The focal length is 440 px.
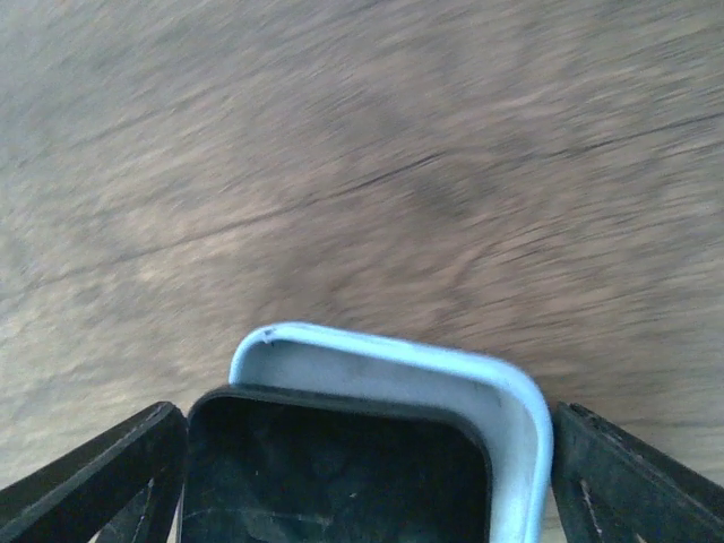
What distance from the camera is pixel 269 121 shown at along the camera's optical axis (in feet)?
0.391

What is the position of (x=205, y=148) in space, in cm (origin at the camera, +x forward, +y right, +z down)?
(12.6, -4.4, -3.5)

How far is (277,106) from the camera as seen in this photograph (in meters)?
0.118

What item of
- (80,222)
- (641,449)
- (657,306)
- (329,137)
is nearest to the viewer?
(641,449)

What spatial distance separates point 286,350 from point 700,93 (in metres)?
0.107

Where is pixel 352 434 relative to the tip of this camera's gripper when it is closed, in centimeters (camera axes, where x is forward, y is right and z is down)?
(0.5, -0.3, 0.3)

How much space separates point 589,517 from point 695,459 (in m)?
0.029

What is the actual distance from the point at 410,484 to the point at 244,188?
0.282 ft

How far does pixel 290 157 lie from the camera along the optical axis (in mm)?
118

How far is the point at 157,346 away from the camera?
132 mm

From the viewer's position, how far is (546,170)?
3.89 inches

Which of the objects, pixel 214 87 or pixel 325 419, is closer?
pixel 325 419

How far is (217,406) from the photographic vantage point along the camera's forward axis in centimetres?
10.8

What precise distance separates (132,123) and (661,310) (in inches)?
5.86

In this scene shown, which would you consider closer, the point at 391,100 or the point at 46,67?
the point at 391,100

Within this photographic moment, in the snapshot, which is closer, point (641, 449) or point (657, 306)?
point (641, 449)

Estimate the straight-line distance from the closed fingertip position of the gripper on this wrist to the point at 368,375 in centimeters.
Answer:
1.5

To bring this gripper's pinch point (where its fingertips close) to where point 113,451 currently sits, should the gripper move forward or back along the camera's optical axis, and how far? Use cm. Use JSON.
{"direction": "back", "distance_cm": 2.3}

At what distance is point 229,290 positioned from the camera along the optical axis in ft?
0.406

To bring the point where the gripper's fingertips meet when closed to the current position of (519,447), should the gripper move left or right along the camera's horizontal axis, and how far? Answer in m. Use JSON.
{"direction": "right", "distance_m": 0.033}

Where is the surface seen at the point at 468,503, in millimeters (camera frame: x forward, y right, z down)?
(95, 24, 51)

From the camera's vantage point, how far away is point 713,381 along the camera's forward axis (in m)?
0.090

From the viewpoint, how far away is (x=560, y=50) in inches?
3.83

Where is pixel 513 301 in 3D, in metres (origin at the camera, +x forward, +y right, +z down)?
(0.101, 0.035, 0.007)

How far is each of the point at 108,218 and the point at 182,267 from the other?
32 millimetres

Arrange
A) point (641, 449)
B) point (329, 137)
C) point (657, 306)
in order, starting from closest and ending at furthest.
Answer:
point (641, 449) < point (657, 306) < point (329, 137)

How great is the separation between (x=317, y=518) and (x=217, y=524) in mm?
25
